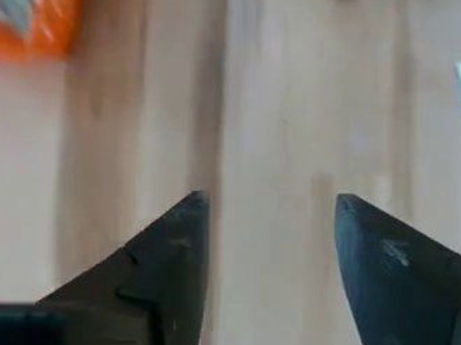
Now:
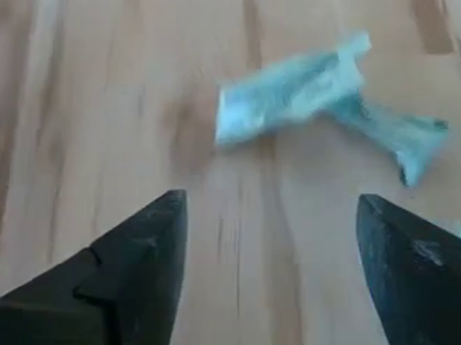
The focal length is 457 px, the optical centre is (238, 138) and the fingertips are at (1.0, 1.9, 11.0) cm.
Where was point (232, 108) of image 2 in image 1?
out of view
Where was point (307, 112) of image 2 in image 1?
out of view
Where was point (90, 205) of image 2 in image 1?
[281, 23]
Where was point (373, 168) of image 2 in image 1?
out of view
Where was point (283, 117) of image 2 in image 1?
out of view
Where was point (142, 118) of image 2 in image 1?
out of view
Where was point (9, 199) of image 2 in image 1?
[229, 14]
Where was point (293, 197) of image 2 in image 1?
[416, 15]
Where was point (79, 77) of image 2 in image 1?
out of view
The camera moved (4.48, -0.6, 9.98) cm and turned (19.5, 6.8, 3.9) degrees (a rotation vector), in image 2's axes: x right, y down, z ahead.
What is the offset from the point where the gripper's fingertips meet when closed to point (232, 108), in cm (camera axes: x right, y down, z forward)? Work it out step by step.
Same point in image 1: out of view, so can't triangulate
Estimated depth ~ 17.6 cm
Right of the camera = (x - centre x) * depth / focal length = (232 - 238) * 17.6 / 457 = -0.2 cm
Down from the camera = (y - centre y) * depth / focal length = (108 - 138) * 17.6 / 457 = -1.2 cm
Offset = (right, down, depth) - fingertips = (-0.2, -1.2, 17.6) - (1.0, 1.9, 11.0) = (-1.2, -3.1, 6.6) cm
Is that point where the fingertips would close? no
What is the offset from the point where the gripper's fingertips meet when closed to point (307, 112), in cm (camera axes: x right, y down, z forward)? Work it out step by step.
Same point in image 1: out of view, so can't triangulate
Estimated depth ~ 16.9 cm
Right of the camera = (x - centre x) * depth / focal length = (307 - 238) * 16.9 / 457 = 2.6 cm
Down from the camera = (y - centre y) * depth / focal length = (112 - 138) * 16.9 / 457 = -1.0 cm
Offset = (right, down, depth) - fingertips = (2.6, -1.0, 16.9) - (1.0, 1.9, 11.0) = (1.6, -2.9, 5.9) cm
Is that point where the fingertips would close? no
